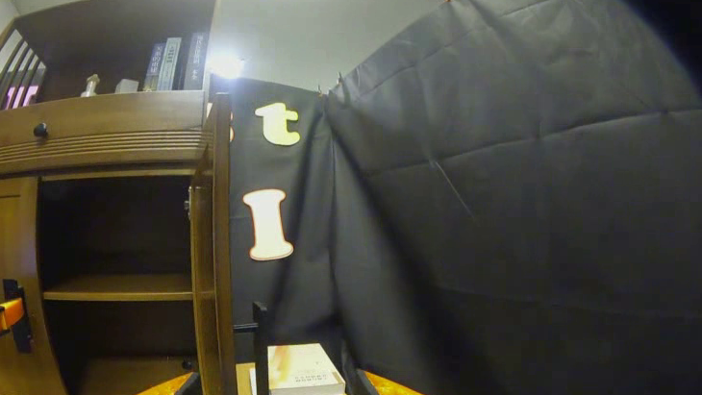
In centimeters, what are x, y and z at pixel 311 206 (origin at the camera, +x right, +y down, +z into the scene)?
(-16.4, 4.0, 127.5)

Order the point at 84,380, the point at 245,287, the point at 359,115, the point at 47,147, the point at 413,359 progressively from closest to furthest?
the point at 47,147, the point at 84,380, the point at 413,359, the point at 245,287, the point at 359,115

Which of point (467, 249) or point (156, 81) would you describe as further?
point (467, 249)

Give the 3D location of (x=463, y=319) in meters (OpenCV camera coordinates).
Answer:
(0.303, 0.331, 0.700)

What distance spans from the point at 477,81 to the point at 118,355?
132.6 cm

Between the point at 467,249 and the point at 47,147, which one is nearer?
the point at 47,147

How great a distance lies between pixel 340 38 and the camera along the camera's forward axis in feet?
5.798

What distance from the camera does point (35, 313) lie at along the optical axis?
0.253 metres

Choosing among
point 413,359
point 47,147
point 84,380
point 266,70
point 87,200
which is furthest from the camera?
point 266,70

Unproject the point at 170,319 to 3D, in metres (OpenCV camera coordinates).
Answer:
(-0.500, 0.384, 0.695)

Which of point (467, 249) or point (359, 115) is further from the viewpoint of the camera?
point (359, 115)

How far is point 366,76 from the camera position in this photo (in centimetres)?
120.2

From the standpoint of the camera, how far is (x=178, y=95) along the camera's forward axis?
0.445 metres

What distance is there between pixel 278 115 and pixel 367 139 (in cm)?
49.8

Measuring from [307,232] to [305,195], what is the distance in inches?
7.03

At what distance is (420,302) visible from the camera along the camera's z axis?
0.859m

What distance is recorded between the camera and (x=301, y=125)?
4.679 ft

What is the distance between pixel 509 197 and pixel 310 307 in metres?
0.876

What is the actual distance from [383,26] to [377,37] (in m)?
0.114

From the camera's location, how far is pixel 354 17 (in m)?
1.756

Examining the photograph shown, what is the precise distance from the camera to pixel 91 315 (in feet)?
1.886

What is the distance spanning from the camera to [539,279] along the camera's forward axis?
0.555 m

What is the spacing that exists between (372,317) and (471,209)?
1.766ft
